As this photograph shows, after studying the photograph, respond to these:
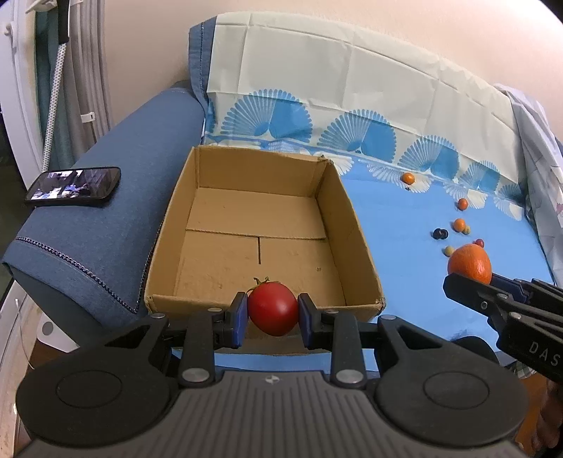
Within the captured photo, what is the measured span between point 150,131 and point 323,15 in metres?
0.692

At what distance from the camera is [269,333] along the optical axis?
5.45 inches

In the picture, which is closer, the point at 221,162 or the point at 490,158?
the point at 221,162

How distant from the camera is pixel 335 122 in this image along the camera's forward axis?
733 millimetres

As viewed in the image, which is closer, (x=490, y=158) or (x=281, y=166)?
(x=281, y=166)

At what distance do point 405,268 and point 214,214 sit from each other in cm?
41.3

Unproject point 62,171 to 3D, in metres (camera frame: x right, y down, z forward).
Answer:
(-0.338, -0.103, 0.306)

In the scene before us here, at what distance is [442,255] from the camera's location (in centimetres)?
55.1

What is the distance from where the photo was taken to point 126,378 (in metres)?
0.052

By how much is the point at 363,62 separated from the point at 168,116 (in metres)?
0.578

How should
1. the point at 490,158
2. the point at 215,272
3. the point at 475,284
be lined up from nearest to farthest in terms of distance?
the point at 475,284 → the point at 215,272 → the point at 490,158

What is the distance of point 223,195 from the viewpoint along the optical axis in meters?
0.544

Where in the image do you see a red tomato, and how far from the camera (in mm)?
(272, 307), 138 mm

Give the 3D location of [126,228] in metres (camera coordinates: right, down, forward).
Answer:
(-0.206, -0.010, 0.324)

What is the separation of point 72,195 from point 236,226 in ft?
0.981

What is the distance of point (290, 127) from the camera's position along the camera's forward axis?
0.745 m

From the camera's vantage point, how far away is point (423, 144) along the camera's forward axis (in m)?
0.769

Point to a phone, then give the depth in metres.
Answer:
(74, 186), 0.289 metres

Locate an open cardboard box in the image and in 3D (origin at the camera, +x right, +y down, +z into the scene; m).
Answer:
(267, 169), at (-0.015, -0.138, 0.533)

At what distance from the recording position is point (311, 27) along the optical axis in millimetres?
574
